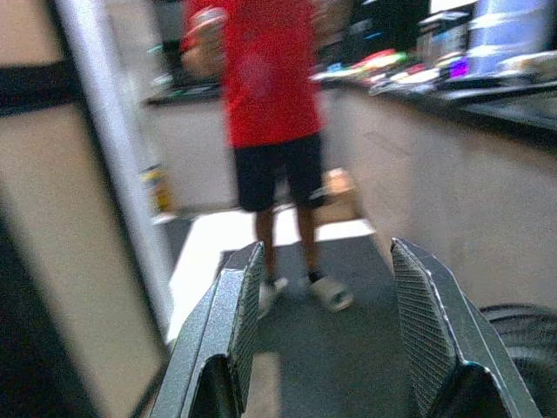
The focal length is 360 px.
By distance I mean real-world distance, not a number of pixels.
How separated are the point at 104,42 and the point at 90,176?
35.8 centimetres

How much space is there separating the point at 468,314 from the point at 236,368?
0.162 feet

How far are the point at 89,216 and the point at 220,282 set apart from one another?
855 millimetres

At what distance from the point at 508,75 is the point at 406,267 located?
118.7 cm

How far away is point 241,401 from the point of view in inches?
3.07

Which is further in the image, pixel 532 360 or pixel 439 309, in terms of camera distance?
pixel 532 360

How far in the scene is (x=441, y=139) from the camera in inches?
38.90

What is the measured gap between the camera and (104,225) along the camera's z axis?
86.8 centimetres

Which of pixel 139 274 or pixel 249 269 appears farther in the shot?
pixel 139 274

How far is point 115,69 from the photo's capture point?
3.071 feet

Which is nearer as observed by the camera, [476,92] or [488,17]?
[476,92]

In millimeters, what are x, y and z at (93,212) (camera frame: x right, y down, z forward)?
(-446, 9, 836)

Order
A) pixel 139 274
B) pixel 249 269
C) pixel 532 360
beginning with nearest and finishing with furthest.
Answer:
1. pixel 249 269
2. pixel 532 360
3. pixel 139 274

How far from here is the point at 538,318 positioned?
52.5cm

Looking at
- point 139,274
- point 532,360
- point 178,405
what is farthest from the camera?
point 139,274

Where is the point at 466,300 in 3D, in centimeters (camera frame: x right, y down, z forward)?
(4.1, 2.0, 7.7)

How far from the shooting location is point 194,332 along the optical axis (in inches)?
2.88

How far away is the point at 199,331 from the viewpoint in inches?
2.88

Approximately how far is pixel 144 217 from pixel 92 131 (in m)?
0.300

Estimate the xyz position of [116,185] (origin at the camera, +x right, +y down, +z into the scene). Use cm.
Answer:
(-42.4, -6.0, 90.4)

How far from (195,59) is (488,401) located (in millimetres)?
1018

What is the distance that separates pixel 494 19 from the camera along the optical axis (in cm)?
120.9

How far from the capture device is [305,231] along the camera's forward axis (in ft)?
4.282
